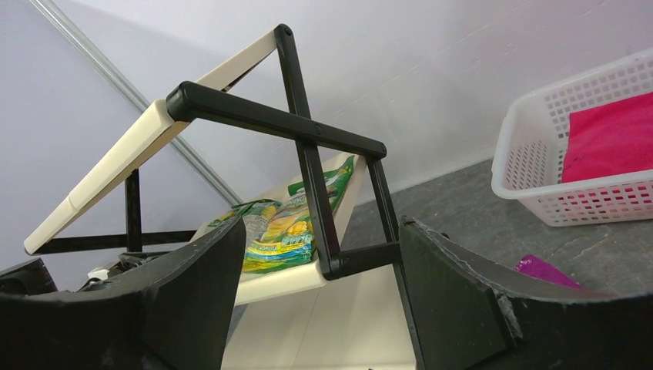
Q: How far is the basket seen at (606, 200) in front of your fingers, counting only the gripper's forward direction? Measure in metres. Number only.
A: 0.15
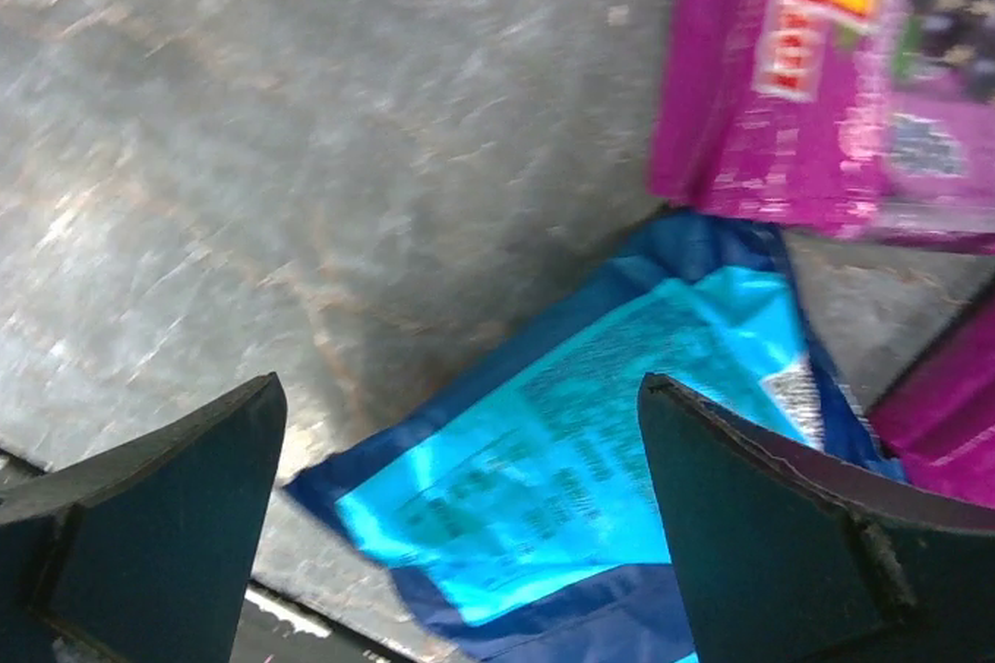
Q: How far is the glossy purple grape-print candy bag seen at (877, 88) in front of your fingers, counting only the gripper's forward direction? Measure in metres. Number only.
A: 0.07
